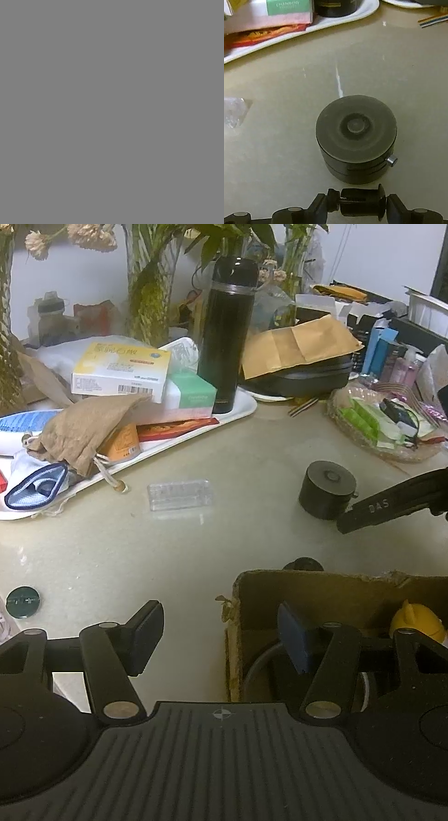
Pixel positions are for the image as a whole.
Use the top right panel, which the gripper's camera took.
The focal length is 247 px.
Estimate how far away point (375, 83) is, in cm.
25.3
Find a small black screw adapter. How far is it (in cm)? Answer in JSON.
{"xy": [361, 204], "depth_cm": 13.6}
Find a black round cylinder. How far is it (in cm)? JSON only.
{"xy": [356, 138], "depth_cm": 17.0}
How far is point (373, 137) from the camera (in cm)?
17.0
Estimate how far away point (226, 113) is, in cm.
23.0
